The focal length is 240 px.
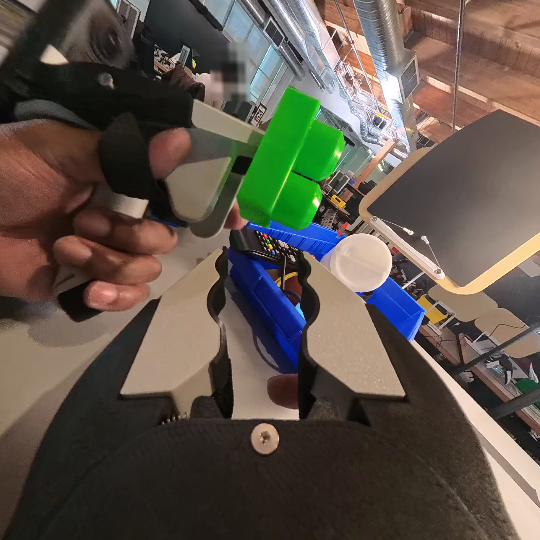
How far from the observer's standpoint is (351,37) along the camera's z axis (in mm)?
4241

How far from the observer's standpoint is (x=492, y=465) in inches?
14.71

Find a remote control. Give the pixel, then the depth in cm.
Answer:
(270, 246), 29.3 cm

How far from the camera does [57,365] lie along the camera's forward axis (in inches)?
5.50

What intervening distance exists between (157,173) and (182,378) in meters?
0.100

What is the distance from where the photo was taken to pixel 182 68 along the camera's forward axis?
2.072m

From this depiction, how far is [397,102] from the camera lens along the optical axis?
419.3 centimetres

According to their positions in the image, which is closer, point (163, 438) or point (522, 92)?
point (163, 438)

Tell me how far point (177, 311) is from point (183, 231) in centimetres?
27.8

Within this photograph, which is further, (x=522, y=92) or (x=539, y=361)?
(x=522, y=92)

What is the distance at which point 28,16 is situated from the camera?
11.853 ft

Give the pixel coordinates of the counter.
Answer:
(27, 375)

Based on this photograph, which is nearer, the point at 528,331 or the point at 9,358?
the point at 9,358

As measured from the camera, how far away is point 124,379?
0.063 metres

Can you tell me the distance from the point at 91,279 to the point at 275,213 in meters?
0.107

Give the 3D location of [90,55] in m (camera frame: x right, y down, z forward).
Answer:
(-0.116, -0.138, 0.153)

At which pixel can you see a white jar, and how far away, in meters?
(361,261), 0.291 meters

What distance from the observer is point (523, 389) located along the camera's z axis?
5.180ft

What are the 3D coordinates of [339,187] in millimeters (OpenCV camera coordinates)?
(1143, -1385, 4060)

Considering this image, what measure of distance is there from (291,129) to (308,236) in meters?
0.298
